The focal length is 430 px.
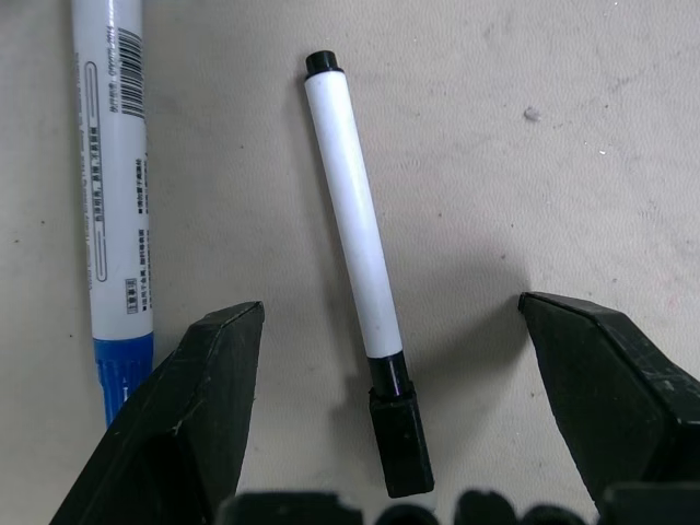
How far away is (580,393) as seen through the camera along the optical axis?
8.0 cm

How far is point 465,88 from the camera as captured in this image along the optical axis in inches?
4.08

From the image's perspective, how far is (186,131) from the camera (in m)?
0.103

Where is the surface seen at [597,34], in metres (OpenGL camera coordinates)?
(0.059, 0.056, -0.103)

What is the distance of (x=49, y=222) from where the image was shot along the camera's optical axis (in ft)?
0.343

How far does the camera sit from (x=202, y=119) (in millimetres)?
103

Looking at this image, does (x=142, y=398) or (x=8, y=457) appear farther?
(x=8, y=457)

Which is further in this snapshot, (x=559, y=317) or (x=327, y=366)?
(x=327, y=366)

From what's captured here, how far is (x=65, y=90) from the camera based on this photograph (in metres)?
0.100

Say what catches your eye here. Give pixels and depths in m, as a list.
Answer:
- dark-capped marker (361, 286): 0.101 m
- blue-capped marker (108, 197): 0.092 m

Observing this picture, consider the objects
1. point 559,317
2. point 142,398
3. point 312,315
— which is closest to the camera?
point 142,398

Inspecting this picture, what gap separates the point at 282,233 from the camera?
0.106 meters

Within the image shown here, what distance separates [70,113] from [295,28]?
5.7 centimetres

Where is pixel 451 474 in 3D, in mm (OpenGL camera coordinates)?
(26, -55, -113)

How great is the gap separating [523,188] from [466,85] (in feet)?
0.094

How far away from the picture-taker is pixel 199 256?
10.7 cm

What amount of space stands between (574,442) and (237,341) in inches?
2.66

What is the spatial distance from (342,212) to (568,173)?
57 millimetres
